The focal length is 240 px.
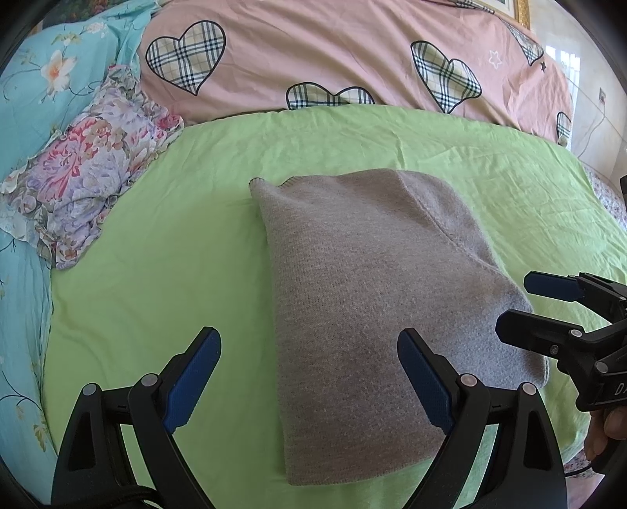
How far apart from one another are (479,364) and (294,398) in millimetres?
137

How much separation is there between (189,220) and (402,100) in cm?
53.2

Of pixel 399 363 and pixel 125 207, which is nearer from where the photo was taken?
pixel 399 363

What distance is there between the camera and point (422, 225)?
21.8 cm

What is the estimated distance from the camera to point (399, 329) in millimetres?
144

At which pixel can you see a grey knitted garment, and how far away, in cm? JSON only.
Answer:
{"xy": [376, 298], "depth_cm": 15.3}

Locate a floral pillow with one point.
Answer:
(86, 165)

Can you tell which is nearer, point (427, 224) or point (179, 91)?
point (427, 224)

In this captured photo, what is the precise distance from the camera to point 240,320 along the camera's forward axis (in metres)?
0.210

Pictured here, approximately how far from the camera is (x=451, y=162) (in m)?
0.378

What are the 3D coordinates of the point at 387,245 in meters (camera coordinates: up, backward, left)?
(0.014, -0.187, -0.063)

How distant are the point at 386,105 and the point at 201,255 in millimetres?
506

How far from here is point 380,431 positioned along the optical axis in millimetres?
118

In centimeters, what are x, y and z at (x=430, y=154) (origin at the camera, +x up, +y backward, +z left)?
(20.6, -38.3, -23.0)

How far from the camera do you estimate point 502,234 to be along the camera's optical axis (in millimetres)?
276

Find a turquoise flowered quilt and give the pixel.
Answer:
(43,74)

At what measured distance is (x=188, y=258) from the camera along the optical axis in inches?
10.44

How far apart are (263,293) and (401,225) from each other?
14.8 centimetres

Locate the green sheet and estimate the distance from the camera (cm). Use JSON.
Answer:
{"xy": [165, 243], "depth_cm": 28.3}

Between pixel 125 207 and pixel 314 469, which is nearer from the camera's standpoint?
pixel 314 469

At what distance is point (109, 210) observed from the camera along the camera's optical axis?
0.341 metres
